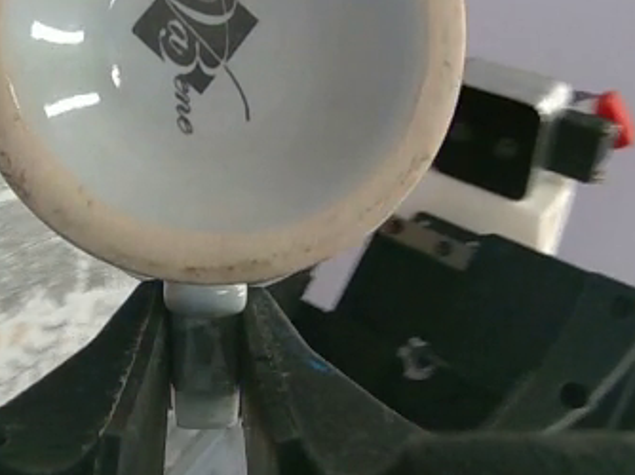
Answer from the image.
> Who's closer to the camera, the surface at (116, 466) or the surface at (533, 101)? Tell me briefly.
The surface at (116, 466) is nearer.
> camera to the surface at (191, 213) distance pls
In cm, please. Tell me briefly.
10.2 cm.
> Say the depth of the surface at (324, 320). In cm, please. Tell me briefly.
It's 28.2 cm away.
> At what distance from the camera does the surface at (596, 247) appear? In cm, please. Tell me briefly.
Somewhere near 70.3 cm.
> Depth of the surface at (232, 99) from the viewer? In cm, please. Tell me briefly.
Approximately 10.5 cm.
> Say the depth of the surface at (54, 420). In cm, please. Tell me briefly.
About 7.7 cm.
